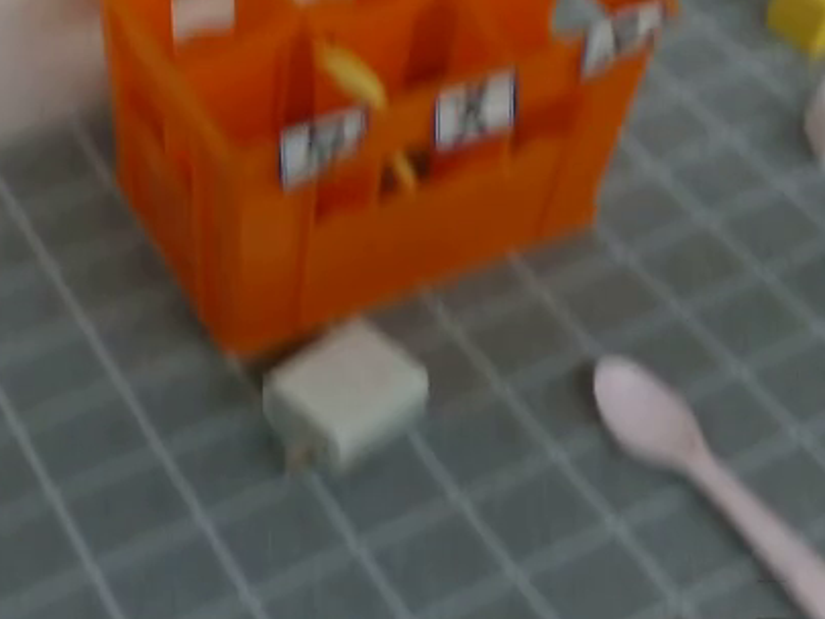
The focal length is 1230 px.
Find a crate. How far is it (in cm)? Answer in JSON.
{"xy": [284, 222], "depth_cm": 47.9}
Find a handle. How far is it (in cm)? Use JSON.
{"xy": [821, 591], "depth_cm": 47.0}
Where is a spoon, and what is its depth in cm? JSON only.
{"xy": [650, 418], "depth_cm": 52.2}
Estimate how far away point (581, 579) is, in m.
0.483
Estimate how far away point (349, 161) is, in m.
0.461
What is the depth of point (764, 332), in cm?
55.7
